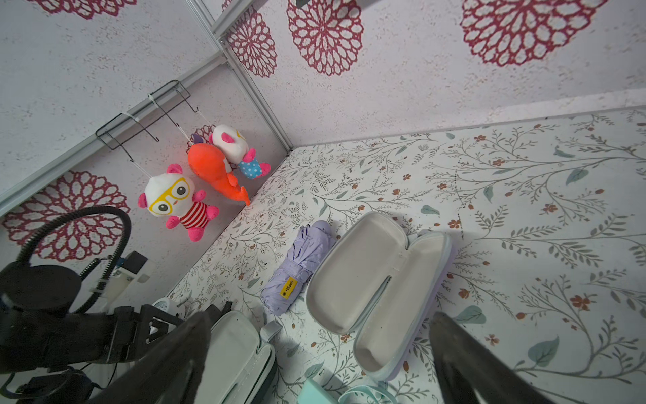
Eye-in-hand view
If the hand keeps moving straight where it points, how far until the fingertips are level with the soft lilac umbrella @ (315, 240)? 0.269 meters
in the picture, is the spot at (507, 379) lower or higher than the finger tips lower
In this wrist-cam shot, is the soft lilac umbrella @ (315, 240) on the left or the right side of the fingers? left
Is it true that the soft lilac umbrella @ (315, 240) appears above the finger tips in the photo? yes
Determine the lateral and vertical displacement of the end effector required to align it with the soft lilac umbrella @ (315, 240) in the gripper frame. left: 0.012 meters and down: 0.157 meters
